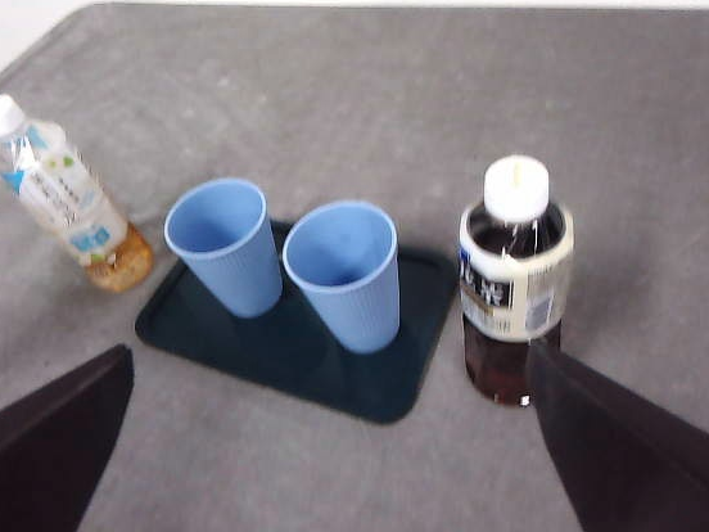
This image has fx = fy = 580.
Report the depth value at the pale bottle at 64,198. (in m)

Close to 0.474 metres.

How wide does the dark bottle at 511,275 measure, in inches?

2.3 inches wide.

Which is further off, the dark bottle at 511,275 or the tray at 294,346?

The tray, I'd say.

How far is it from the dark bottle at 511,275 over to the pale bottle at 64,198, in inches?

Roughly 14.1 inches.

